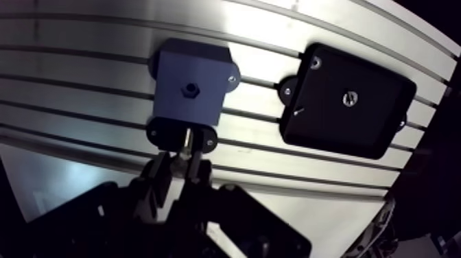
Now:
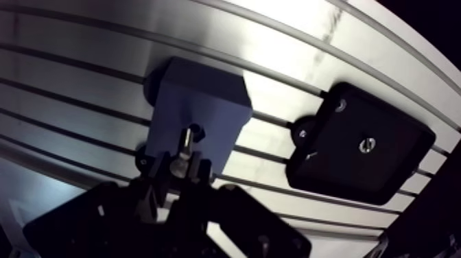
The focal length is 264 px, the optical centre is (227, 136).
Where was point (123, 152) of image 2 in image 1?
[135, 128]
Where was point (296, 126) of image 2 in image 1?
[281, 86]
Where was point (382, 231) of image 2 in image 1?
[387, 191]
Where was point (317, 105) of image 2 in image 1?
[296, 65]
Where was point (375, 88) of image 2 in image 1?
[347, 46]
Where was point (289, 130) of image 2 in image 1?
[276, 91]
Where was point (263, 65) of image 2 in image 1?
[244, 36]
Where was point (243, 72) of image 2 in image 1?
[229, 44]
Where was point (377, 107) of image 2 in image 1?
[352, 62]
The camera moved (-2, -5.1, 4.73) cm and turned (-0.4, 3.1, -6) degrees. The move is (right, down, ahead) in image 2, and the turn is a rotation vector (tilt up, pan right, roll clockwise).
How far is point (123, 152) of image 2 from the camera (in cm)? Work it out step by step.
In image 1: (135, 128)
Lens distortion: too large to triangulate
Estimated depth: about 31.8 cm
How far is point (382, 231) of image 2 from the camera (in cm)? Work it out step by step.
In image 1: (387, 191)
Lens distortion: too large to triangulate
Estimated depth: about 45.0 cm
